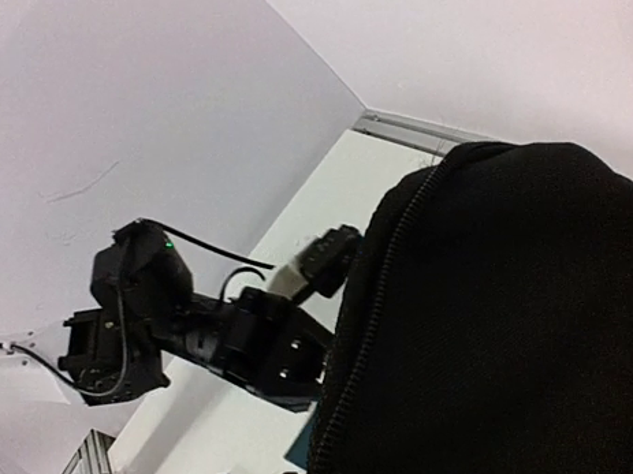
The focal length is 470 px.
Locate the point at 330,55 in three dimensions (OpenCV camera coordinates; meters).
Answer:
(0.019, -0.272, 0.670)

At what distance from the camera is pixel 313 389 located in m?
0.30

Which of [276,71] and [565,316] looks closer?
[565,316]

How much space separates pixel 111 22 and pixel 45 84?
0.12 metres

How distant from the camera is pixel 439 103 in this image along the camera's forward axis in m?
0.57

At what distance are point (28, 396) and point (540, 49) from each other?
52.6 cm

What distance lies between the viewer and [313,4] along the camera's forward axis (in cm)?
55.0

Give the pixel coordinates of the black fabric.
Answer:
[557, 376]

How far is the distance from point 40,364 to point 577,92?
504mm

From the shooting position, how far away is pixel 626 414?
19.0 centimetres

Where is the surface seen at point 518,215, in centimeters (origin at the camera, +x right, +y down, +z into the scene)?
(9.9, -1.1, 21.6)

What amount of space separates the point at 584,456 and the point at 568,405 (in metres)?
0.03

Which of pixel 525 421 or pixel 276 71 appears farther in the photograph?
pixel 276 71

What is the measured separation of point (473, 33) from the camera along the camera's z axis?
0.39m

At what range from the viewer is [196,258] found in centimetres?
72.0

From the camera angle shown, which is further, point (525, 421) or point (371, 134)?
point (371, 134)

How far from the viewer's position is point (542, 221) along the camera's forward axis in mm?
217

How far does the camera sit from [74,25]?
1.717ft
